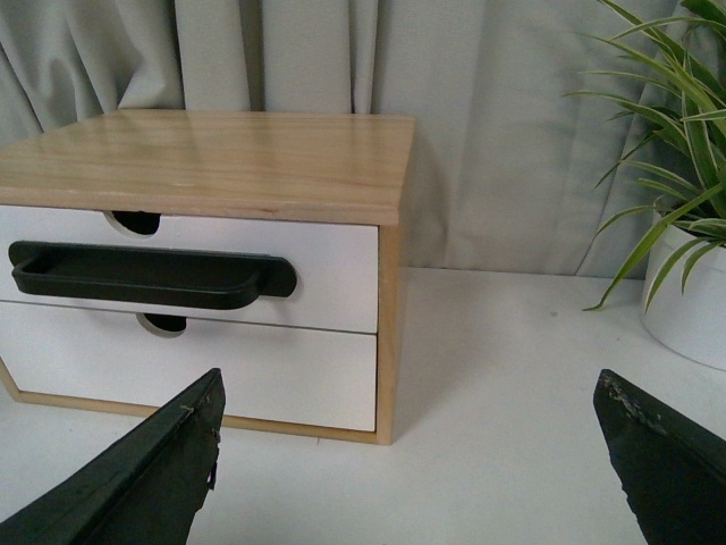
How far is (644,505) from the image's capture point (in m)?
0.08

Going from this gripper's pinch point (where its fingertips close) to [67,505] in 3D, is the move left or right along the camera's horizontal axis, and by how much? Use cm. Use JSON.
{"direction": "left", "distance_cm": 4.9}

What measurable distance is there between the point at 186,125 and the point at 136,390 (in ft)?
0.86

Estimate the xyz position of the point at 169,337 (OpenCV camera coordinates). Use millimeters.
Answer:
(-143, 44, 332)

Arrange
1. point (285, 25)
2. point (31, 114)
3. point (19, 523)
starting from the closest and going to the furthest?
1. point (19, 523)
2. point (285, 25)
3. point (31, 114)

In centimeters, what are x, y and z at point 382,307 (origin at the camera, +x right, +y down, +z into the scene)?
(1.2, 1.9, 29.0)

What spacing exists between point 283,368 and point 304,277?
0.08 metres

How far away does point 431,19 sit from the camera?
448mm

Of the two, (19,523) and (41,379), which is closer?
(19,523)

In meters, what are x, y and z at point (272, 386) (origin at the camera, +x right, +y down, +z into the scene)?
(-0.069, 0.082, 0.342)

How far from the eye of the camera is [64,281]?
0.920ft

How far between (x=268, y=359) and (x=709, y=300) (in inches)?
16.17

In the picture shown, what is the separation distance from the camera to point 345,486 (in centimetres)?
33.3

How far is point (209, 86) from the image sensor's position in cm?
49.9

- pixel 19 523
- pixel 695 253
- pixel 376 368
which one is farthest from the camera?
pixel 695 253

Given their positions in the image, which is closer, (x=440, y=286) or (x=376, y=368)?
(x=376, y=368)

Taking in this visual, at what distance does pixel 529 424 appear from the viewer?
389 mm

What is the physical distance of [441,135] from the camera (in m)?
0.51

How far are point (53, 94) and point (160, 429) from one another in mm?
585

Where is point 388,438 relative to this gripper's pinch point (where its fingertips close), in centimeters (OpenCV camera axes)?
(1.2, 10.6, 25.9)

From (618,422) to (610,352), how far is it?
43.8cm

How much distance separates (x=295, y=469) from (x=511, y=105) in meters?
0.42

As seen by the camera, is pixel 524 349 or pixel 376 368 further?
pixel 524 349

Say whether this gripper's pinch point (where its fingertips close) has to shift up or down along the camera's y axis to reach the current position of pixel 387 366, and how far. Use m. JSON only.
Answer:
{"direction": "down", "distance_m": 0.039}

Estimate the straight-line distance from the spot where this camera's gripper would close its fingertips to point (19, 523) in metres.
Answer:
0.07

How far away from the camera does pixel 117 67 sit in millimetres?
498

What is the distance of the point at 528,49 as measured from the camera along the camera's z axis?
0.46m
